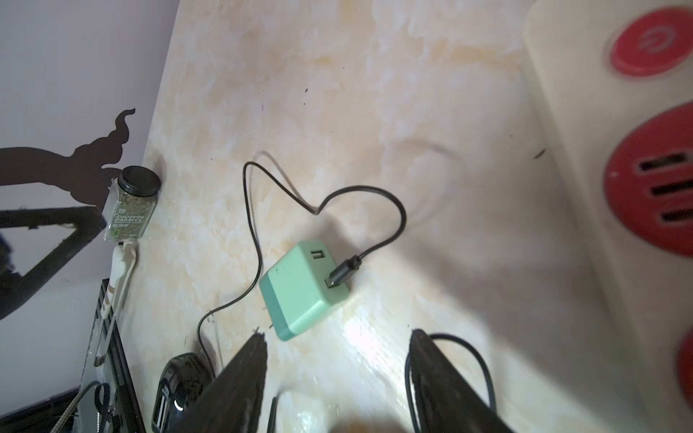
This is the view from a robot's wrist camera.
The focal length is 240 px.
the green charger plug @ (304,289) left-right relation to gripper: left
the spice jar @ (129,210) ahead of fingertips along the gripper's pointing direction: 22.5 cm
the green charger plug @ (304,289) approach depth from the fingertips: 4.1 cm
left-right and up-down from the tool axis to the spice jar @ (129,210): 28.2 cm to the left; 6.0 cm down
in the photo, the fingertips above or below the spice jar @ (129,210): below
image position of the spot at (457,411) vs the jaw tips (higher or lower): lower
